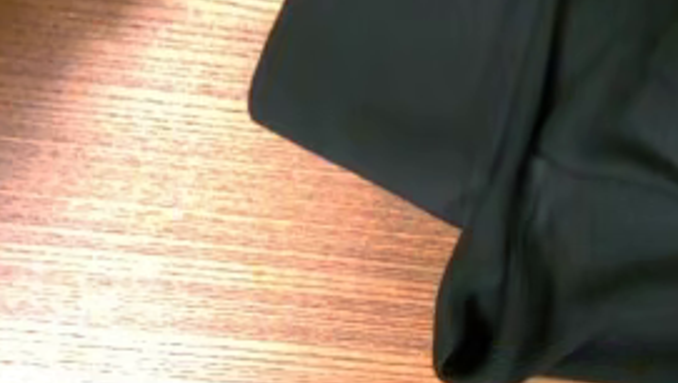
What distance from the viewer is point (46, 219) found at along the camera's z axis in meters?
0.24

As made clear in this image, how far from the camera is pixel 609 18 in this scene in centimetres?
20.6

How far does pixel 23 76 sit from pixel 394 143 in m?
0.10

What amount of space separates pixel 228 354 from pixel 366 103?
8.0 cm

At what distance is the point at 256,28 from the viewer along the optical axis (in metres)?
0.22

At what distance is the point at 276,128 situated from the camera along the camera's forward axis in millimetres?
224

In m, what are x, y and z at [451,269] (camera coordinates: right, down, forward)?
(0.031, 0.021, 0.220)

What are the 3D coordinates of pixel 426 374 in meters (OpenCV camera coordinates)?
(0.025, 0.051, 0.231)

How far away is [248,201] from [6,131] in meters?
0.07

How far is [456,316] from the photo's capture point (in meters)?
0.22

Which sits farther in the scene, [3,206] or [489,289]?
[3,206]

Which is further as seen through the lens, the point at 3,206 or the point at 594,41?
the point at 3,206

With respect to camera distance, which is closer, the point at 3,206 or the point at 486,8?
the point at 486,8

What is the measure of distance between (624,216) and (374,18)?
86mm

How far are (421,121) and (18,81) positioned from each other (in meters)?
0.11

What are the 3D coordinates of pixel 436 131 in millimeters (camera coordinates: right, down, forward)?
(27, -16, 219)

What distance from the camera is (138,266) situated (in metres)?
0.24

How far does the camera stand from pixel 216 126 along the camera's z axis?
0.23m

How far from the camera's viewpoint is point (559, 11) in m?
0.21

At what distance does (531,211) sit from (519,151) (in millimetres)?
17

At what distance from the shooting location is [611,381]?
0.722 feet
